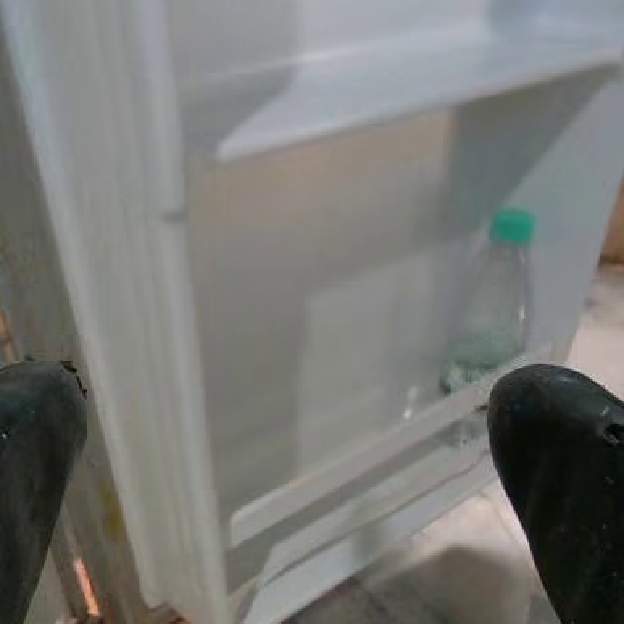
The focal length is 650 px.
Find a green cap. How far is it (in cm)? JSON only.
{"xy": [511, 224], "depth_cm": 48.3}
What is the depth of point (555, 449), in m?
0.084
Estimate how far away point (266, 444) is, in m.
0.495
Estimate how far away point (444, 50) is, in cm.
38.4
